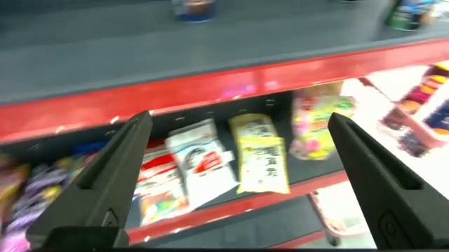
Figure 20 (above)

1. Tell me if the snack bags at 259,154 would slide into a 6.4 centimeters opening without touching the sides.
no
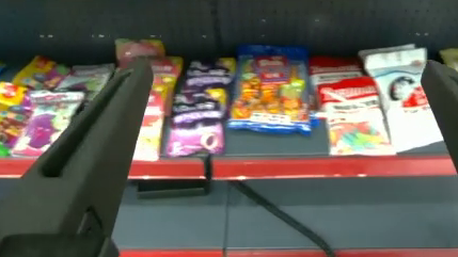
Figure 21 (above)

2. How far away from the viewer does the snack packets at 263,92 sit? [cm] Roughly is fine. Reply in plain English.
Measured from the camera, the snack packets at 263,92 is 73 centimeters away.
